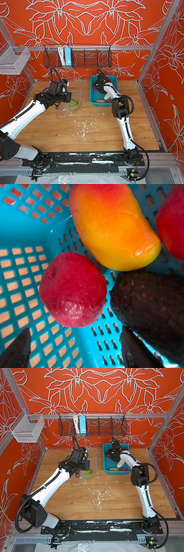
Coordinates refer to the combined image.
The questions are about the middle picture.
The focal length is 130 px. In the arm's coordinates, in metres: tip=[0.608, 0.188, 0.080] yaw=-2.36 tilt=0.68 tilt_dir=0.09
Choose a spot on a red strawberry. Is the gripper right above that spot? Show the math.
Red strawberry: pixel (72, 289)
Spot straight below the gripper: (79, 328)
Error right in the image ≈ -0.002 m
Error up in the image ≈ 0.032 m
Image right, in the arm's axes = (cos(yaw), sin(yaw)) = (cos(-2.36), sin(-2.36)) = (-0.710, -0.704)
Image up, in the arm's axes = (-sin(yaw), cos(yaw)) = (0.704, -0.710)
Move = error right × image right + error up × image up = -0.002 × (-0.710, -0.704) + 0.032 × (0.704, -0.710) = (0.024, -0.021) m
Goal = tip + move = (0.608, 0.188) + (0.024, -0.021) = (0.632, 0.167) m
Length of the move = √(0.024² + (-0.021)²) = 0.032 m
Lined up (within 0.02 m)? 0.032 ≥ 0.02, so no
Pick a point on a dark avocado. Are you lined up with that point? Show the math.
Dark avocado: pixel (182, 318)
Spot straight below the gripper: (79, 328)
Error right in the image ≈ 0.062 m
Error up in the image ≈ 0.026 m
Image right, in the arm's axes = (cos(yaw), sin(yaw)) = (cos(-2.36), sin(-2.36)) = (-0.710, -0.704)
Image up, in the arm's axes = (-sin(yaw), cos(yaw)) = (0.704, -0.710)
Move = error right × image right + error up × image up = 0.062 × (-0.710, -0.704) + 0.026 × (0.704, -0.710) = (-0.026, -0.062) m
Goal = tip + move = (0.608, 0.188) + (-0.026, -0.062) = (0.582, 0.126) m
Length of the move = √((-0.026)² + (-0.062)²) = 0.067 m
Lined up (within 0.02 m)? 0.067 ≥ 0.02, so no
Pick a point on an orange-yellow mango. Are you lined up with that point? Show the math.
Orange-yellow mango: pixel (110, 219)
Spot straight below the gripper: (79, 328)
Error right in the image ≈ 0.024 m
Error up in the image ≈ 0.077 m
Image right, in the arm's axes = (cos(yaw), sin(yaw)) = (cos(-2.36), sin(-2.36)) = (-0.710, -0.704)
Image up, in the arm's axes = (-sin(yaw), cos(yaw)) = (0.704, -0.710)
Move = error right × image right + error up × image up = 0.024 × (-0.710, -0.704) + 0.077 × (0.704, -0.710) = (0.037, -0.072) m
Goal = tip + move = (0.608, 0.188) + (0.037, -0.072) = (0.645, 0.116) m
Length of the move = √(0.037² + (-0.072)²) = 0.081 m
Lined up (within 0.02 m)? 0.081 ≥ 0.02, so no
